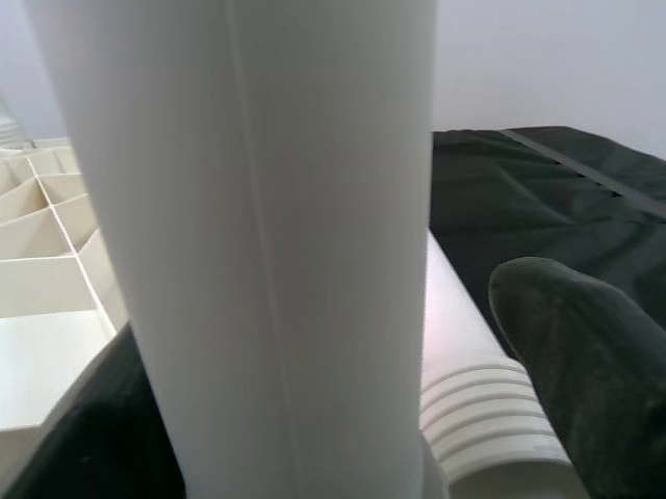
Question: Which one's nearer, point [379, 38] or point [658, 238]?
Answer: point [379, 38]

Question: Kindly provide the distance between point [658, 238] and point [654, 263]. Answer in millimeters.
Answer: 46 mm

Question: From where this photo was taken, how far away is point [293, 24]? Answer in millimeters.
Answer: 48 mm

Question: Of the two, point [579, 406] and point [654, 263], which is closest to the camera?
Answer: point [579, 406]

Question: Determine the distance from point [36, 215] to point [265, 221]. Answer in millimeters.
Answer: 230 mm

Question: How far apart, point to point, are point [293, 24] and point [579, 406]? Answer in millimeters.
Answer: 69 mm

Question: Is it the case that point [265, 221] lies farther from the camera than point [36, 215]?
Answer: no

